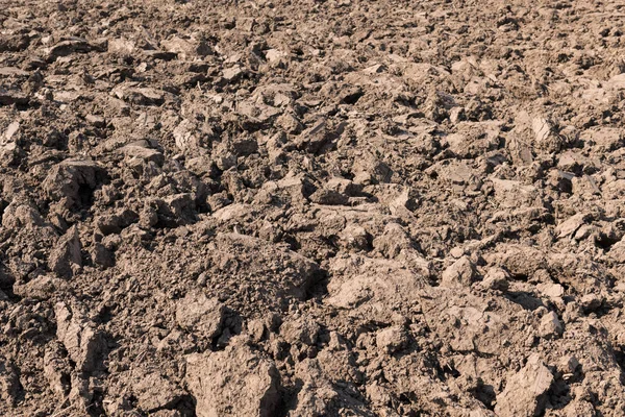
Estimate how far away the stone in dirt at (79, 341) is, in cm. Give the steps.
Edges: (56, 303), (96, 368)
True size ≈ 32.0 cm
Size in the image = √((96 − 56)² + (368 − 303)²) = 76 px
Focal length ≈ 660 px
Depth = focal length × true size ÷ size in the image = 660 × 32.0 ÷ 76 = 277.9 cm
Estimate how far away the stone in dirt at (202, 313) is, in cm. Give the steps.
Edges: (174, 315), (224, 315)
True size ≈ 21.3 cm
Size in the image = 224 − 174 = 50 px
Depth = focal length × true size ÷ size in the image = 660 × 21.3 ÷ 50 = 281.2 cm
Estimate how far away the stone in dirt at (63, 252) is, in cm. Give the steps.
Edges: (69, 228), (69, 278)
True size ≈ 24.0 cm
Size in the image = 278 − 228 = 50 px
Depth = focal length × true size ÷ size in the image = 660 × 24.0 ÷ 50 = 316.8 cm
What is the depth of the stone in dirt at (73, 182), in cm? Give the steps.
Edges: (43, 180), (102, 180)
True size ≈ 32.1 cm
Size in the image = 102 − 43 = 59 px
Depth = focal length × true size ÷ size in the image = 660 × 32.1 ÷ 59 = 359.1 cm
